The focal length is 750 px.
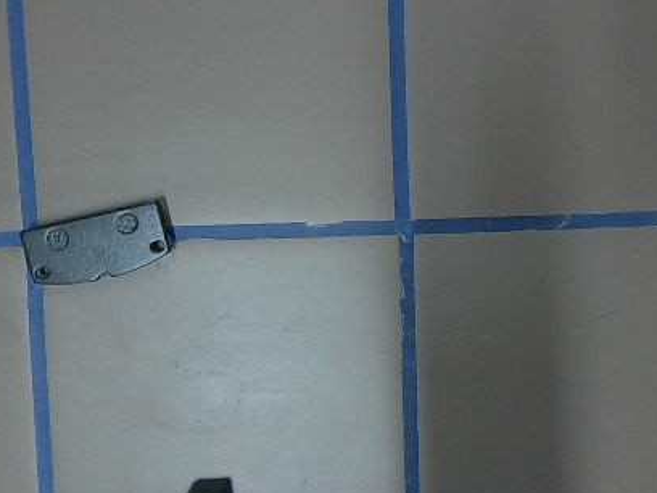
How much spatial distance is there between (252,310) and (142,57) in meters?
0.176

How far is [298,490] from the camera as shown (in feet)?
1.661

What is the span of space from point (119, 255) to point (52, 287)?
5.3cm

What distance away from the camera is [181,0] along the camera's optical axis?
18.81 inches

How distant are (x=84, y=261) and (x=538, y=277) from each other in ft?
0.956

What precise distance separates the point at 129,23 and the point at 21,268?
0.172 metres

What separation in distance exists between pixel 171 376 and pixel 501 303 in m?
0.221

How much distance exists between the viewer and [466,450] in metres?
0.495

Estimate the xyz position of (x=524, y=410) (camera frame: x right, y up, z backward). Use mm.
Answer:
(130, -109, -490)

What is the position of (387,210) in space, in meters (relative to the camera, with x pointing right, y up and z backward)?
(0.038, 0.024, -0.483)

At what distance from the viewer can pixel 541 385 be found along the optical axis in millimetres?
487

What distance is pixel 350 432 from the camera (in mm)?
500

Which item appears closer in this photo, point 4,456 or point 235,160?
point 235,160

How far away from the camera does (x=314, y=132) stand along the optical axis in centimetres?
48.1

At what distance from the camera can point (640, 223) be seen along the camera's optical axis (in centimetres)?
47.1

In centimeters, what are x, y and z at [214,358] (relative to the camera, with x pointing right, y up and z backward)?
(-7.4, -7.3, -50.1)

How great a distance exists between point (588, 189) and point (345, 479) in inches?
9.84

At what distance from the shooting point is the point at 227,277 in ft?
1.623

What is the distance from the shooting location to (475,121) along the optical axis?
473mm

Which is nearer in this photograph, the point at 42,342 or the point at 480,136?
the point at 480,136

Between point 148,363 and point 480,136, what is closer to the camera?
point 480,136
